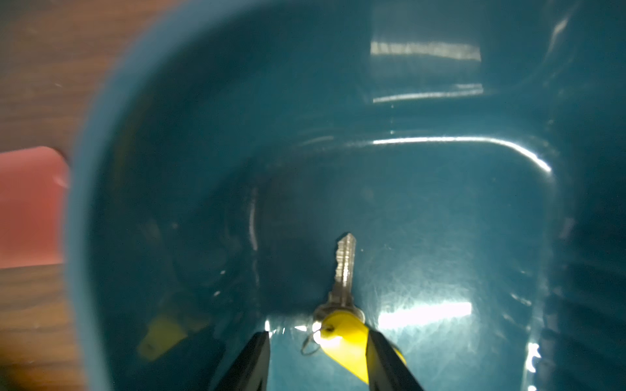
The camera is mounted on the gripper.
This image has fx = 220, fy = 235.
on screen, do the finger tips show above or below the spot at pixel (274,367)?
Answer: above
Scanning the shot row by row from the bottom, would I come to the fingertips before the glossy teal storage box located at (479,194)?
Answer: yes
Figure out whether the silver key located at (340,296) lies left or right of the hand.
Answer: right
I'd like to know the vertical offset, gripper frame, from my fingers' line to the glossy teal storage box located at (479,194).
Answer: up: 2.0 inches
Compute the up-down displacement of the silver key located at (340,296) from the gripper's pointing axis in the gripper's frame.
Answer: up: 0.3 inches
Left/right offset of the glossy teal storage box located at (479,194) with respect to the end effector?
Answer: right: 2.8 inches
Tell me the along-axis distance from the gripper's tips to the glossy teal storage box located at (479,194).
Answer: roughly 0.9 inches
